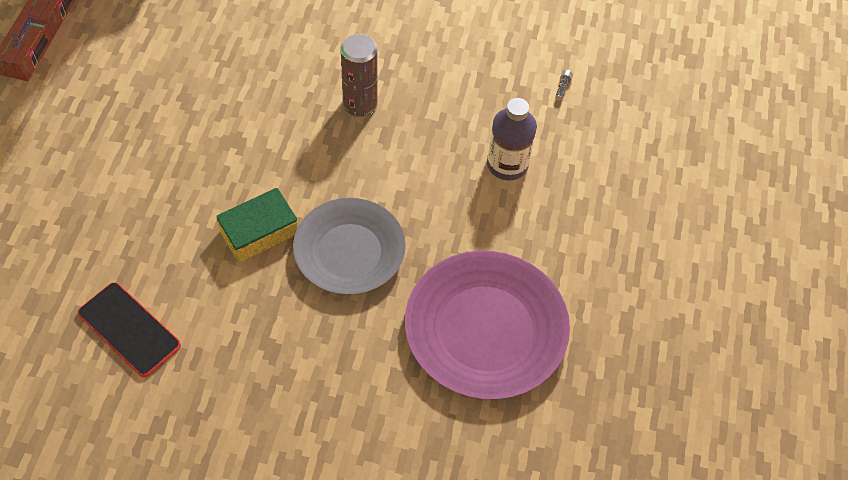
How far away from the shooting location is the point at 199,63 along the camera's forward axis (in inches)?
65.32

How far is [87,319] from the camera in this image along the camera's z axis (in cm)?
141.6

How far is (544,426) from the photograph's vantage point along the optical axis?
137.2 centimetres

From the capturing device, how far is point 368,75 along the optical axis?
5.037 ft

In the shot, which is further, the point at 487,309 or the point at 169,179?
the point at 169,179

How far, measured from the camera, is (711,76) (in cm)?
168.6

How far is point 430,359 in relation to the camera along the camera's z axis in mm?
1397

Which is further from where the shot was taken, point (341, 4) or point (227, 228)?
point (341, 4)

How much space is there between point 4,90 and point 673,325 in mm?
1052

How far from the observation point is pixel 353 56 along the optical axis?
1504 mm

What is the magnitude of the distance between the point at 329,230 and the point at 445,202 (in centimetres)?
17.4

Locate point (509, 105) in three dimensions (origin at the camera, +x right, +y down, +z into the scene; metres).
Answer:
(0.118, -0.186, 1.468)

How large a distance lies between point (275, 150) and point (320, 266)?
0.215 meters

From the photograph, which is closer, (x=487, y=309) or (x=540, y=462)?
(x=540, y=462)

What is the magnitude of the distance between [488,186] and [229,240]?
384 mm

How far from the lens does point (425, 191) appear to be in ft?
5.092

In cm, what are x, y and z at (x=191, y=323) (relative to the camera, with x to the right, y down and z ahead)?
(-31.2, 11.2, 142.8)

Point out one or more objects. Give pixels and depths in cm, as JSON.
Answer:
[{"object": "plate", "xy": [349, 245], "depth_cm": 149.5}, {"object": "bottle", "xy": [511, 141], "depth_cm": 148.7}]
